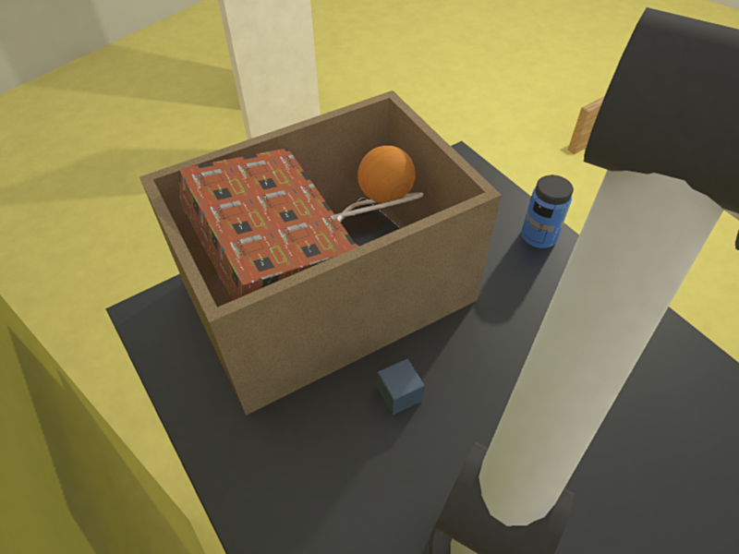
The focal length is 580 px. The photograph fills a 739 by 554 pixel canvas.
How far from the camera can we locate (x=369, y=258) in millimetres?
669

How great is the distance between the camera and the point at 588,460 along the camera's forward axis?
0.73m

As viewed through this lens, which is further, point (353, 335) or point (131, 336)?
point (131, 336)

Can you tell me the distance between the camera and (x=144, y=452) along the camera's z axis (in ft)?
5.55

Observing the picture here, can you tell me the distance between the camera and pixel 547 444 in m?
0.42

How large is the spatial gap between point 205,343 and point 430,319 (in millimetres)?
330

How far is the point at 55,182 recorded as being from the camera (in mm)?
2428

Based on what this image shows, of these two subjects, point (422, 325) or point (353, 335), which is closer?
point (353, 335)

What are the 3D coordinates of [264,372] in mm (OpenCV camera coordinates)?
(-131, 119, 724)

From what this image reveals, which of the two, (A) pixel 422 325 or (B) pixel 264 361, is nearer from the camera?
(B) pixel 264 361

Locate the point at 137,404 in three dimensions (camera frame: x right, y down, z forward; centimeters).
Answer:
(-71.6, 39.5, 178.9)

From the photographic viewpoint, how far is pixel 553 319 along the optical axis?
1.276ft

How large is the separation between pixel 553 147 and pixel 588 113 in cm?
23.3

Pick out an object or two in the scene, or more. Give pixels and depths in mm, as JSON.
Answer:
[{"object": "cube", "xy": [400, 386], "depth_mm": 748}, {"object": "box", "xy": [260, 219], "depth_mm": 694}, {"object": "jar", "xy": [547, 210], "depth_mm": 885}]

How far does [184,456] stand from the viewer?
73.9 centimetres

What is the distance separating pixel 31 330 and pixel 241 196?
1619mm

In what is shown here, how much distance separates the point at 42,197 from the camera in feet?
7.78

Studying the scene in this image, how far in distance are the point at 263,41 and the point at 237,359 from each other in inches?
63.02
